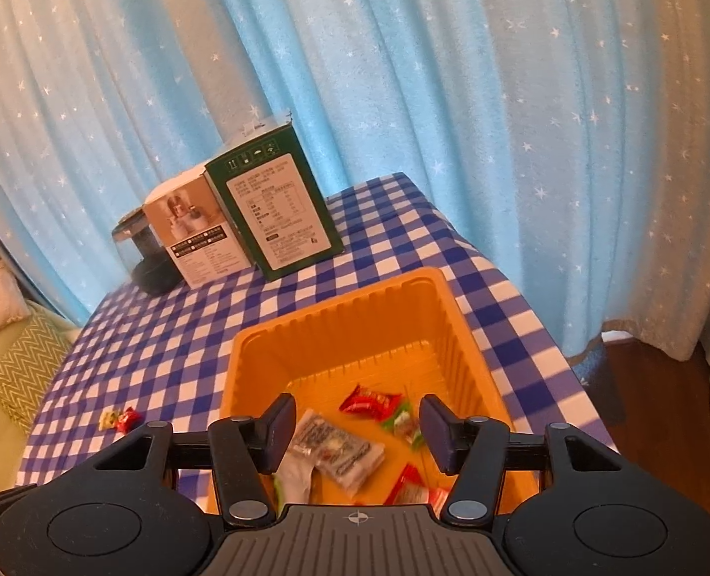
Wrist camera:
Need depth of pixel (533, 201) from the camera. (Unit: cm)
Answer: About 77 cm from the camera.
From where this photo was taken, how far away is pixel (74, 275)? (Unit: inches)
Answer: It's about 46 in away.
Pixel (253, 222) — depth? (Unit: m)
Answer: The depth is 0.51 m.
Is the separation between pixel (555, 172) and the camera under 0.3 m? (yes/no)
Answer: no
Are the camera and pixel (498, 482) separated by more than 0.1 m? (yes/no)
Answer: no
